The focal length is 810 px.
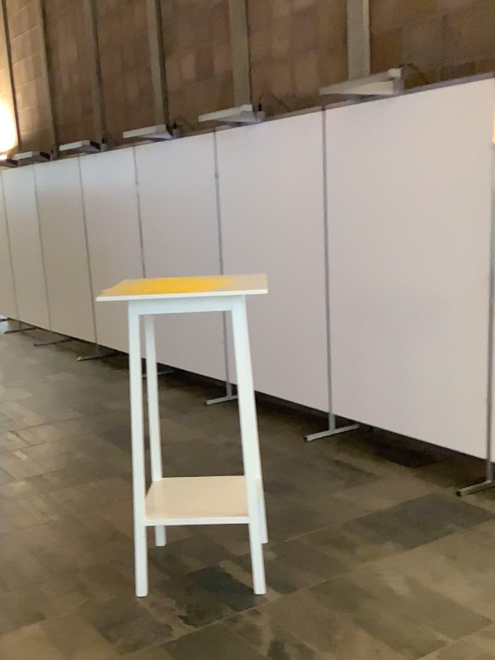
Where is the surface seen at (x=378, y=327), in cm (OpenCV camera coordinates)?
(74, -1, 457)

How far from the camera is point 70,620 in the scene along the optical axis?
288cm

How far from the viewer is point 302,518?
12.3 ft

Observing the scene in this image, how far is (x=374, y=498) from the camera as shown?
3.92 metres

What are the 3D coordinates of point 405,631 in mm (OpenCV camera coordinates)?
(542, 1035, 2711)

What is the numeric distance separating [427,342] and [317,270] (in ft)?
3.05

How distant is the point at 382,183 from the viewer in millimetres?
4401

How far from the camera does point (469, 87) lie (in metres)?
3.87

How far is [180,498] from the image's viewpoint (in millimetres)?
3106

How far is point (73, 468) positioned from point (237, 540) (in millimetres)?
1456

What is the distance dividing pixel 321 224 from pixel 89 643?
2.88 meters

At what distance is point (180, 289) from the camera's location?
305 centimetres

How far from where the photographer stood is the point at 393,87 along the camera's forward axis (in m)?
4.46

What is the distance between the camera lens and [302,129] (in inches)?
191

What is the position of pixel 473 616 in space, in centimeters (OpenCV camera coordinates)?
(80, 101, 279)
